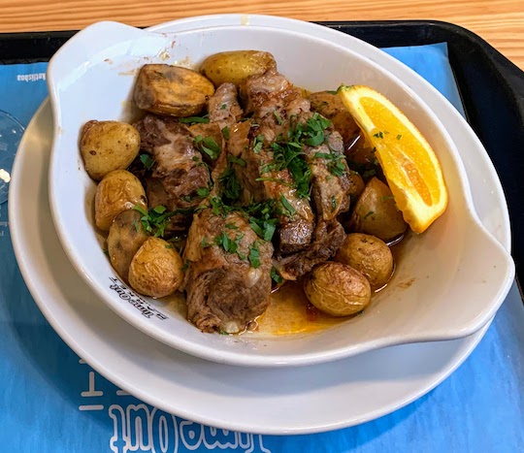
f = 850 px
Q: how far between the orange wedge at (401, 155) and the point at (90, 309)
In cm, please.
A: approx. 18.5 cm
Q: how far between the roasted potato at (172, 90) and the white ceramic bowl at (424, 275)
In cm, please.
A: approx. 17.6 cm
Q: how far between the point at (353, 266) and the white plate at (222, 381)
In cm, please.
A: approx. 9.7 cm
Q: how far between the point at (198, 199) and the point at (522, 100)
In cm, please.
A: approx. 23.0 cm
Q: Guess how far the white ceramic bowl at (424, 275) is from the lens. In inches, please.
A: approx. 18.1 in
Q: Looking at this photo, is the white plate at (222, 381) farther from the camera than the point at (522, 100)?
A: no
